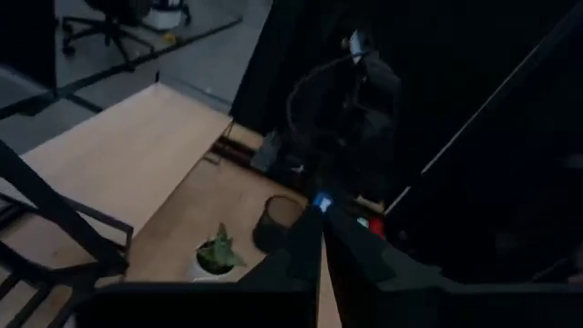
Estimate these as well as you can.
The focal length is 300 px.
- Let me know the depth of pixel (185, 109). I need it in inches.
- approx. 25.7 inches
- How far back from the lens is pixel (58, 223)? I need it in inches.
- approx. 12.8 inches
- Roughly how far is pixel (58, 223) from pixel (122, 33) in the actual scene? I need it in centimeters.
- approx. 268.6 centimeters
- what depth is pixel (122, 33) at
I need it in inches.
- approx. 95.9 inches
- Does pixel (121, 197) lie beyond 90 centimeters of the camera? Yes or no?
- no
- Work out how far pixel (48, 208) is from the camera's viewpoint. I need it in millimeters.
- approx. 313 millimeters
